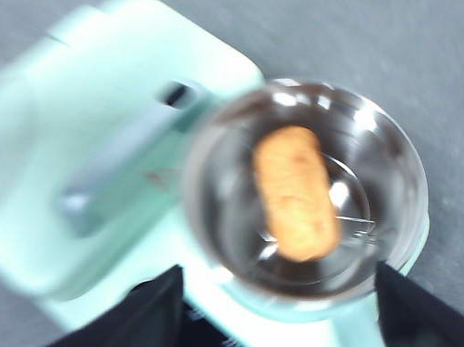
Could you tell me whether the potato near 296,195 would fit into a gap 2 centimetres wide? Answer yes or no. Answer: No.
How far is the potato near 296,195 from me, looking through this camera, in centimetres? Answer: 25.2 centimetres.
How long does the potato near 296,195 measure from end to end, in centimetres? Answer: About 9.0 centimetres, I think.
